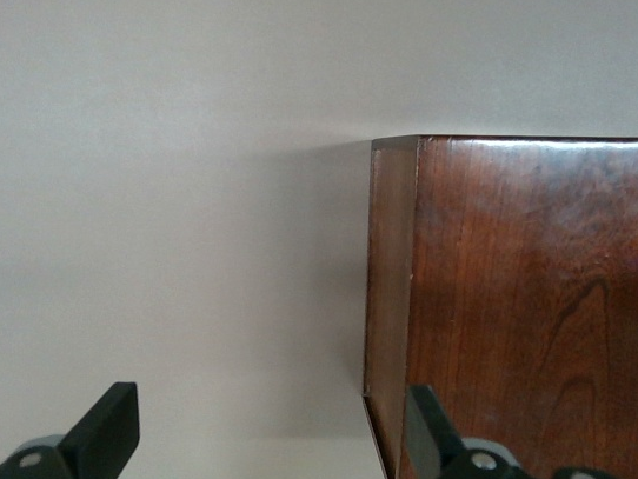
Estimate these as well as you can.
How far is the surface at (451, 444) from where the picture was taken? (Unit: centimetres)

About 11.7 cm from the camera.

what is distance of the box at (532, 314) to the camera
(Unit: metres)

0.389 m.

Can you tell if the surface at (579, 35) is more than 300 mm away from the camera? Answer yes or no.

Yes.

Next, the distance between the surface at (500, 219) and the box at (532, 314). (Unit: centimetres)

The distance is about 8.8 cm.

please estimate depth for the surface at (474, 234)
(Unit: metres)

Somewhere near 0.373 m.

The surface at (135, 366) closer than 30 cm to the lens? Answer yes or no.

No.

